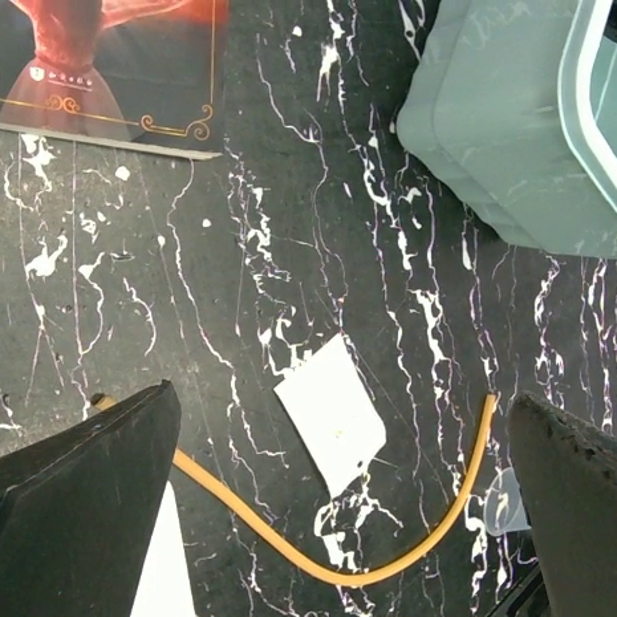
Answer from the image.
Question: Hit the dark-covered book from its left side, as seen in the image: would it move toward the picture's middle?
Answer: yes

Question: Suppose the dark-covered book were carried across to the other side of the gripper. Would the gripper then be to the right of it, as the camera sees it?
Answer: no

